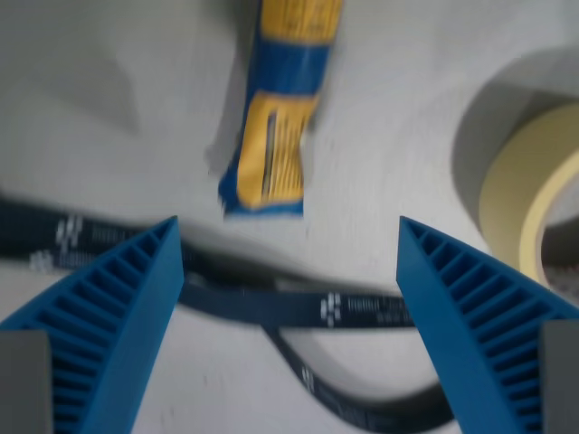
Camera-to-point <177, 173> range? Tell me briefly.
26.6 centimetres or so.
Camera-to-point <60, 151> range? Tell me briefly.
26.0 centimetres or so.
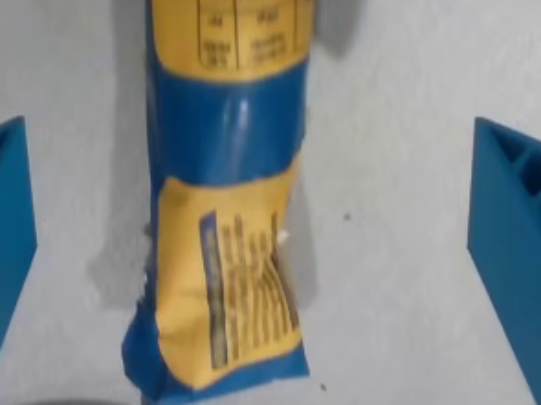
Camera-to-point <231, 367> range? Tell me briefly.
23.8 centimetres or so.
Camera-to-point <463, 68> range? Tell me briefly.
24.0 centimetres or so.
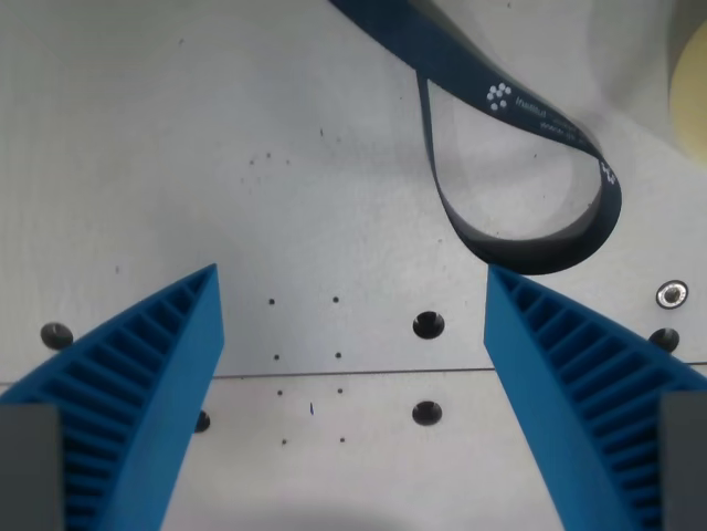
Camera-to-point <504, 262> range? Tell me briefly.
36.0 centimetres or so.
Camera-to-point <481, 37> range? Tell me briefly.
31.7 centimetres or so.
